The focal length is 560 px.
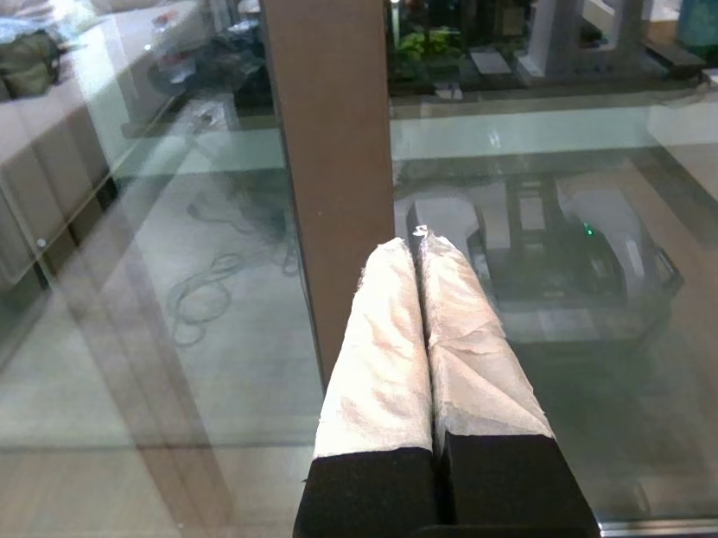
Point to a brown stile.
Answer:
(328, 124)

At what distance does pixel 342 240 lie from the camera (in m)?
0.459

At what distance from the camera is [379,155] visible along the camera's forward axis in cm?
41.4

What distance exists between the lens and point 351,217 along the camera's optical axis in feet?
1.465

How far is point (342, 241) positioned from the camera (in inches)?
18.11

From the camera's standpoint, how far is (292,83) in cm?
37.9

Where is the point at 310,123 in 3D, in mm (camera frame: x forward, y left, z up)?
(399, 34, 102)

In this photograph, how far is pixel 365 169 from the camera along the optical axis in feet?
1.385

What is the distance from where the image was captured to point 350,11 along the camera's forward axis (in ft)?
1.163

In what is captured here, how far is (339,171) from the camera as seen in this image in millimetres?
423
